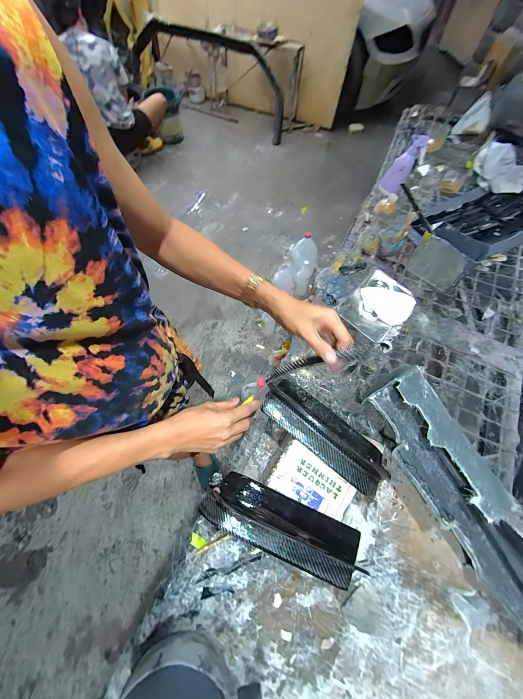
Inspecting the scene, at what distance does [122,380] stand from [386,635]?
2.129ft

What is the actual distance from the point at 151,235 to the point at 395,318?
0.458 metres

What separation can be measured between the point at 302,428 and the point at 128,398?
0.320 meters

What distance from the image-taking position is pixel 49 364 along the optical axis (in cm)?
25.0

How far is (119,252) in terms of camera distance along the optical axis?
298 mm

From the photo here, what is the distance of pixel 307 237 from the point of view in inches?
60.05

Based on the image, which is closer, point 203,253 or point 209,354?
point 203,253

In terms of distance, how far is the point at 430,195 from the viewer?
1046 mm

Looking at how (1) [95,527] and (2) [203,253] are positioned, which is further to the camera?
(1) [95,527]

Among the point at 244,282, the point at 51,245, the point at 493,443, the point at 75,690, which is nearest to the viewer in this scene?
the point at 51,245

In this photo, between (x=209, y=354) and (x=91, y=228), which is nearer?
(x=91, y=228)

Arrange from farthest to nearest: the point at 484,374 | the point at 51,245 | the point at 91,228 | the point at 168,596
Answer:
the point at 484,374 → the point at 168,596 → the point at 91,228 → the point at 51,245

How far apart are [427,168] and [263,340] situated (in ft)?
3.624

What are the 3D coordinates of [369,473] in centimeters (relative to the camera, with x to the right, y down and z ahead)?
(20.5, 23.5, 49.0)

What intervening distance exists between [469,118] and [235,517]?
1.706 metres

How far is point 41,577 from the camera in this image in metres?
1.002

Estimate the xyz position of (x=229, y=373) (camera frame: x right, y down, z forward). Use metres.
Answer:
(-0.181, 0.134, 1.459)

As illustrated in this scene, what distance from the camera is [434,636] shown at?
1.551 ft

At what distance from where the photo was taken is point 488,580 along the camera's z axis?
18.86 inches

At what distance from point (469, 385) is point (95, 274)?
2.924ft

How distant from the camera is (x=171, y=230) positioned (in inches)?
15.52

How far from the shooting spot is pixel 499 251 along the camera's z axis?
35.09 inches

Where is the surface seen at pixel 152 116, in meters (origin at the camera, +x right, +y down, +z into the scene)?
(-0.863, -1.843, 2.042)
